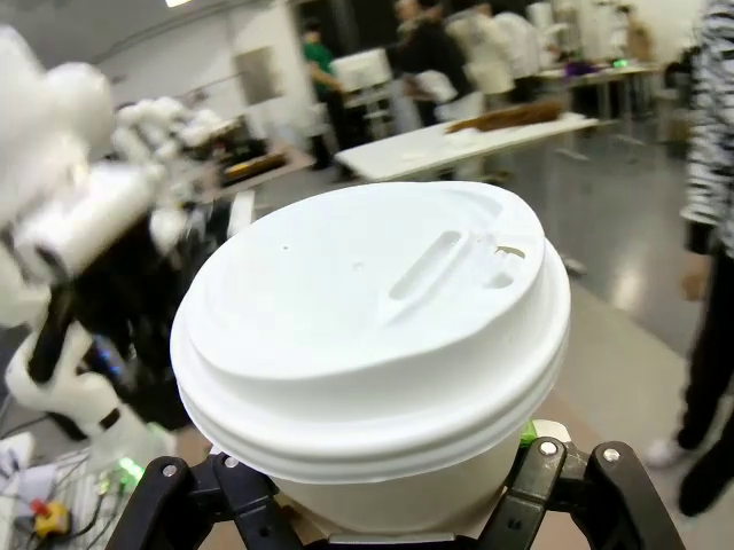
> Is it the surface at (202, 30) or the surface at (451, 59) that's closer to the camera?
the surface at (451, 59)
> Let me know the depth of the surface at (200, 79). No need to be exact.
524 centimetres
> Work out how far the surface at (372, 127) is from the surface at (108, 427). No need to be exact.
484 centimetres
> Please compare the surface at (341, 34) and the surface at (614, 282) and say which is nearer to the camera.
the surface at (614, 282)
